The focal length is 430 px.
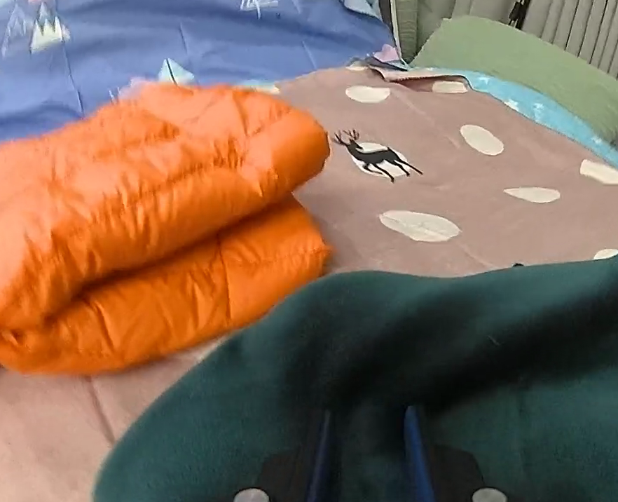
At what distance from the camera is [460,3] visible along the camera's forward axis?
1.107m

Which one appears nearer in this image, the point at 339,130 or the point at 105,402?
the point at 105,402

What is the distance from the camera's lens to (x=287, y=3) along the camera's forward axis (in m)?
0.854

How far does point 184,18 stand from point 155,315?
0.796 m

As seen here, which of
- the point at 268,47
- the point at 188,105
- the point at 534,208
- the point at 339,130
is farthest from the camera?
the point at 268,47

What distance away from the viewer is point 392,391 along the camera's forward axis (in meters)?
0.121

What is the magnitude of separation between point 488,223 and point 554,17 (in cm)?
90.8

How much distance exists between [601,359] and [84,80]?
871 millimetres

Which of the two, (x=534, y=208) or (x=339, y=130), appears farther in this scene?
(x=339, y=130)

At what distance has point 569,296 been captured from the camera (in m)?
0.128

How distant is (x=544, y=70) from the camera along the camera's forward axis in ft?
2.578

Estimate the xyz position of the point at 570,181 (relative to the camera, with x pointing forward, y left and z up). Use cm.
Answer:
(49.1, -33.7, 10.4)

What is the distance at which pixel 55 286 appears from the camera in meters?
0.160

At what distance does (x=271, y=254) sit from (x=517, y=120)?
1.941 feet

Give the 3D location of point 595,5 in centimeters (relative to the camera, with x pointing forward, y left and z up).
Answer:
(75.1, -64.8, 63.0)

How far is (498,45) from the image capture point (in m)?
0.884

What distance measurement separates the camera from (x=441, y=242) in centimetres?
30.7

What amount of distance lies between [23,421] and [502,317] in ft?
0.751

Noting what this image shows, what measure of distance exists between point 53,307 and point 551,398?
0.195m

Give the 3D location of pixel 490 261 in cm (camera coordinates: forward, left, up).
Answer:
(28.3, -12.6, -0.5)

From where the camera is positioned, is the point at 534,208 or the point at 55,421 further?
the point at 534,208

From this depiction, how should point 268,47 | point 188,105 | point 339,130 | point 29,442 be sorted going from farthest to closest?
point 268,47 → point 339,130 → point 188,105 → point 29,442

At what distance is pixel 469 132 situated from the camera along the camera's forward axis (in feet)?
1.931
